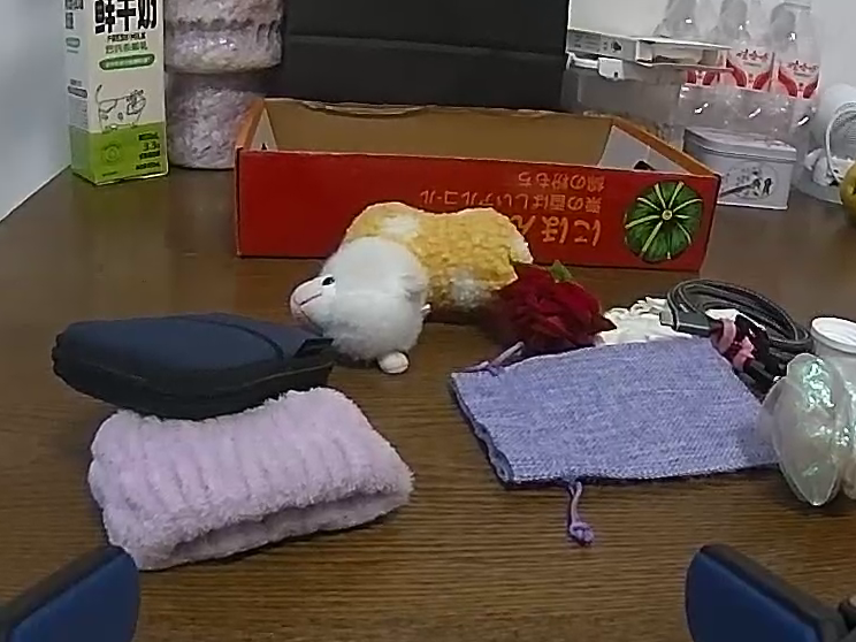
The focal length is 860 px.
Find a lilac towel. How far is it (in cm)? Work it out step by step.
Location: (299, 465)
Opposite edges: (95, 498), (392, 447)
Size in the image = sqrt((392 - 95)**2 + (498 - 447)**2) = 301 px
Real size ~ 10.2 cm
Depth = focal length * real size / size in the image = 860 * 10.2 / 301 = 29.1 cm
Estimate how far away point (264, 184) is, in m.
0.529
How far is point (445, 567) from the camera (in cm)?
28.4
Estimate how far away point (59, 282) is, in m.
0.501
